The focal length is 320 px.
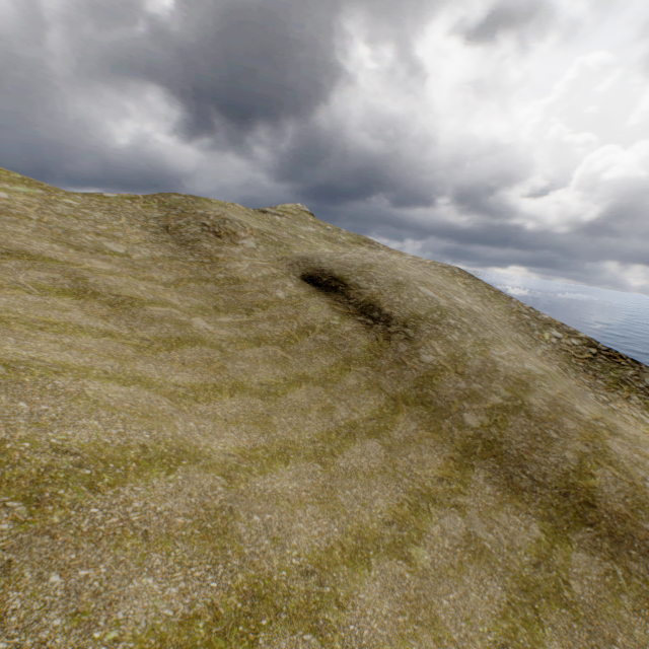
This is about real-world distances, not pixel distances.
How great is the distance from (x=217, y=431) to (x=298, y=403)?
379 centimetres

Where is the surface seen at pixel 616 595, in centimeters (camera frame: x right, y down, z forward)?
(769, 715, 855)

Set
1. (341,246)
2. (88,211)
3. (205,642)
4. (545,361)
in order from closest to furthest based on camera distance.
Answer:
(205,642), (88,211), (545,361), (341,246)

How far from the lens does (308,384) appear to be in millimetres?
13258

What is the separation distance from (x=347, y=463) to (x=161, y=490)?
5.58 m

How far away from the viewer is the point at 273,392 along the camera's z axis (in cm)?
1186

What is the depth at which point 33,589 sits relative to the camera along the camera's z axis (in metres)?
3.89

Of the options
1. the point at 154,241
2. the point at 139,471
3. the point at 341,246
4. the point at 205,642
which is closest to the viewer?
the point at 205,642

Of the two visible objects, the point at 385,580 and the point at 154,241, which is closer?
the point at 385,580

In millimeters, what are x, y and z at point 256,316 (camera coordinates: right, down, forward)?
(-3586, -398, 17000)

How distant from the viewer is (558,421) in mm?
13711

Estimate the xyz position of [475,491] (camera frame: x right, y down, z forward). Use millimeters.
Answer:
(4934, 5466, 10633)

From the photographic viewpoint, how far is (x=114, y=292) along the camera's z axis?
13375 millimetres

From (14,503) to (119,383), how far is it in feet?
12.9

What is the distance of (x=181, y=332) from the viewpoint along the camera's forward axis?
13.1 m

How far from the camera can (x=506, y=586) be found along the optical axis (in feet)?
26.6

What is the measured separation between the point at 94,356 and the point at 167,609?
676 cm

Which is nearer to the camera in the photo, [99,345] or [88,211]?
[99,345]

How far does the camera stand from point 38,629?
12.0 ft

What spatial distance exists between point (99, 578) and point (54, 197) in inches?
1082

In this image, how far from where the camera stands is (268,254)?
1056 inches

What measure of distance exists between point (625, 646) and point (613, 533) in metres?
3.04

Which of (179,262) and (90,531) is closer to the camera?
(90,531)
